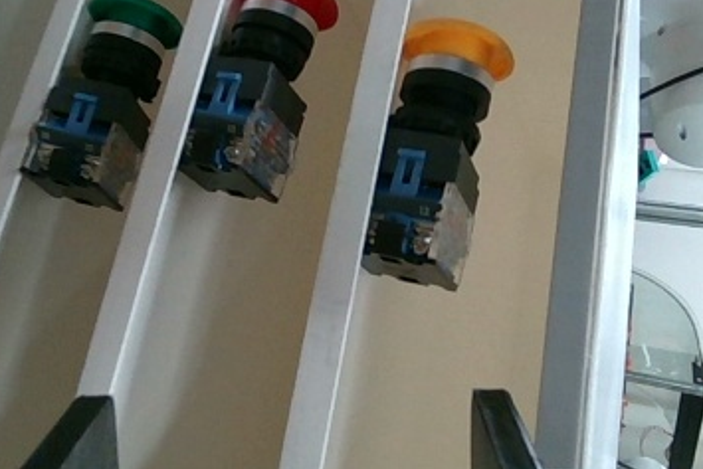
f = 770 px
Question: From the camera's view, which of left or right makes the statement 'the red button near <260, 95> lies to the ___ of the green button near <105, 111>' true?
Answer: right

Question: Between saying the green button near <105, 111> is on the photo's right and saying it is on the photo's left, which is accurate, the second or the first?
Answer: the second

